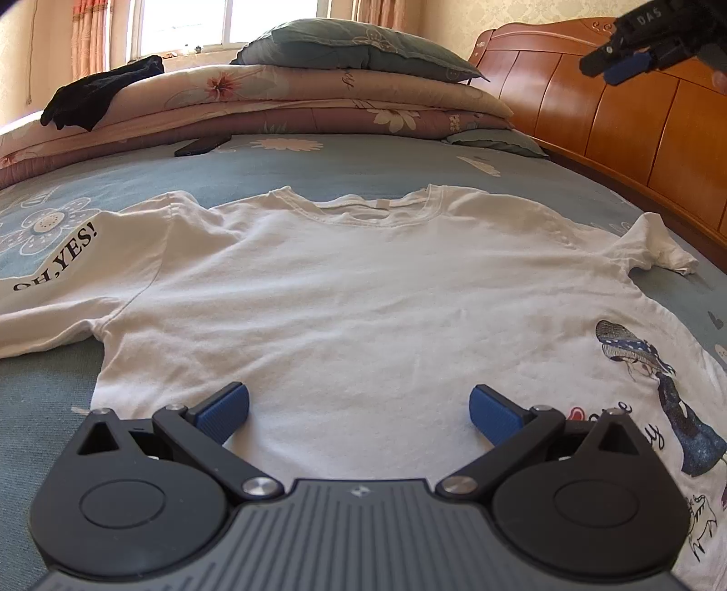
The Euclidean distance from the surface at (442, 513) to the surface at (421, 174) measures 52 cm.
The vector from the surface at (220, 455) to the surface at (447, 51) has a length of 117 cm.
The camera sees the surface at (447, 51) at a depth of 82 cm.
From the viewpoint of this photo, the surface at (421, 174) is 50 cm away.
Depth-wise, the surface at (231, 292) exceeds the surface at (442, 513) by 15 cm.
